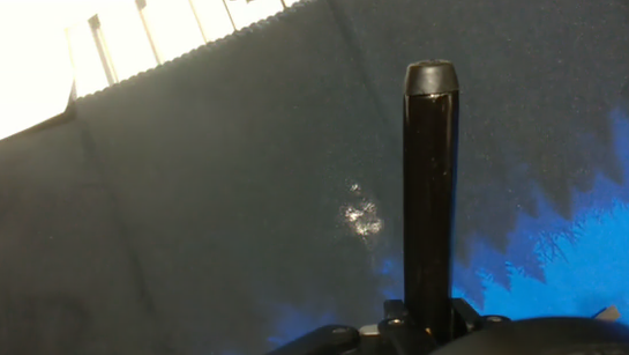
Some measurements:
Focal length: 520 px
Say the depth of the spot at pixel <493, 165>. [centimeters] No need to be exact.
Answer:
Approximately 40 cm
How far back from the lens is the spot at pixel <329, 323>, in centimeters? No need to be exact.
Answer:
Approximately 39 cm
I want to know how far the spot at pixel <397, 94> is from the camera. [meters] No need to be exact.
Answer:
Approximately 0.42 m
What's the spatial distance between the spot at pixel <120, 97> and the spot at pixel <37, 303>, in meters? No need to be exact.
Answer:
Approximately 0.18 m
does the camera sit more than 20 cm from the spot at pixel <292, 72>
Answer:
Yes
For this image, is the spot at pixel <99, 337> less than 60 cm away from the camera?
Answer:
Yes
